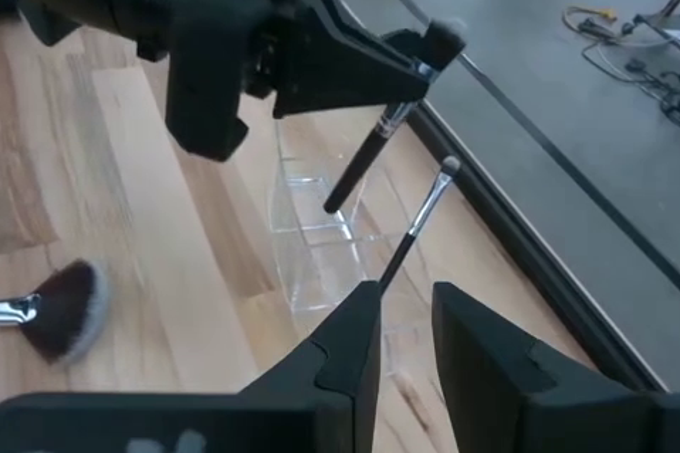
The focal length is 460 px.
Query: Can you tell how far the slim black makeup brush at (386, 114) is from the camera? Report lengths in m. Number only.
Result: 0.233
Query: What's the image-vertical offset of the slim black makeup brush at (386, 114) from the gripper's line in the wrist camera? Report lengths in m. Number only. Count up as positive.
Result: 0.024
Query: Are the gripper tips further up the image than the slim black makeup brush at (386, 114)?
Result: no
